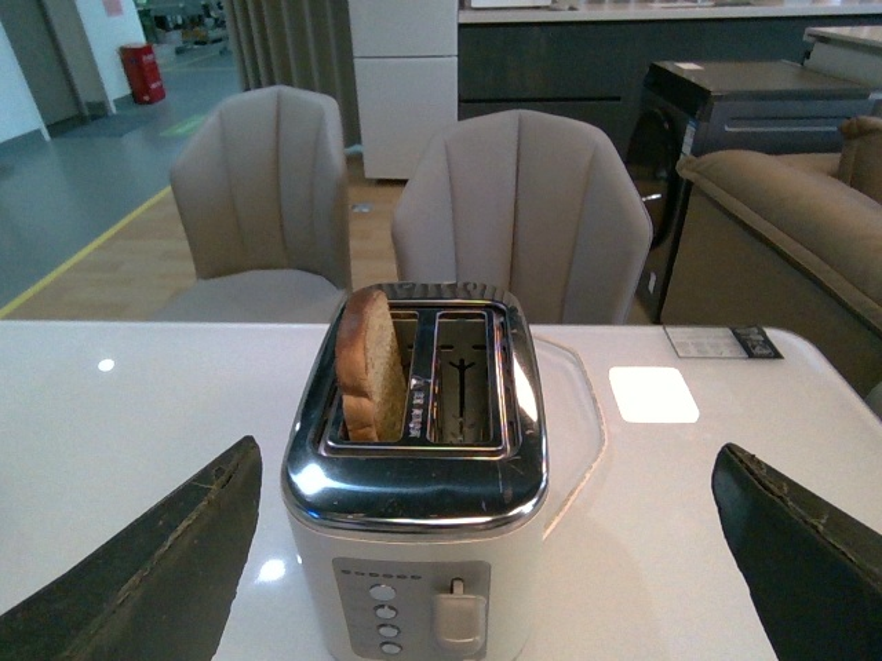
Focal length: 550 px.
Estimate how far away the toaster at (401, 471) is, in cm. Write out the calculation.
Physical span ≈ 14.3 cm
Edges: (283, 471), (547, 471)
Span in the image = 547 - 283 = 264 px
Distance = focal length * physical span / span in the image = 550 * 14.3 / 264 = 29.8 cm
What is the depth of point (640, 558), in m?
0.461
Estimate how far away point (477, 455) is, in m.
0.303
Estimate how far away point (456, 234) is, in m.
1.103
